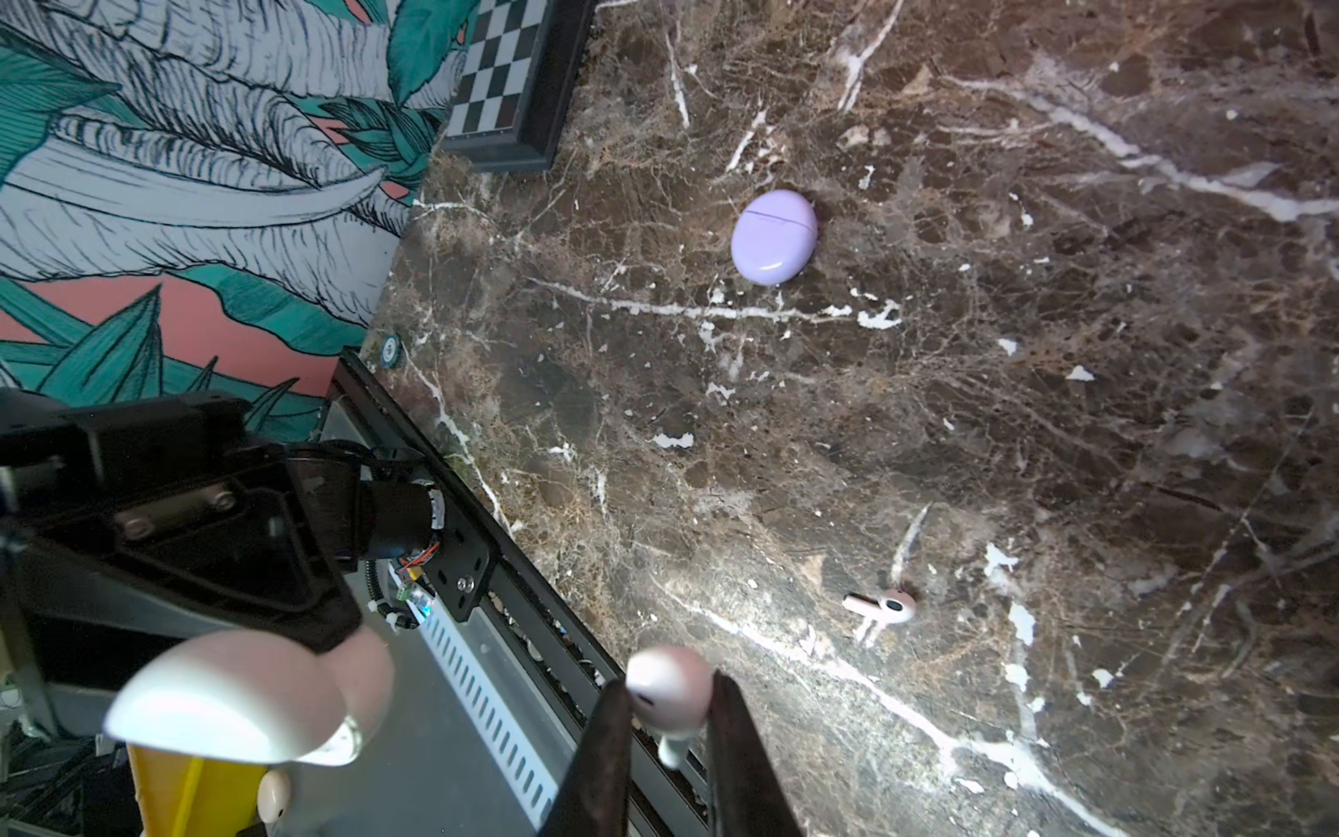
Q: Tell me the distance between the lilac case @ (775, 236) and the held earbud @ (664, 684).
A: 23.6 cm
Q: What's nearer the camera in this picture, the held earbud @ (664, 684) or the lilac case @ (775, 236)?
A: the held earbud
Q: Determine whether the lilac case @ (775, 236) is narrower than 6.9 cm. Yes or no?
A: yes
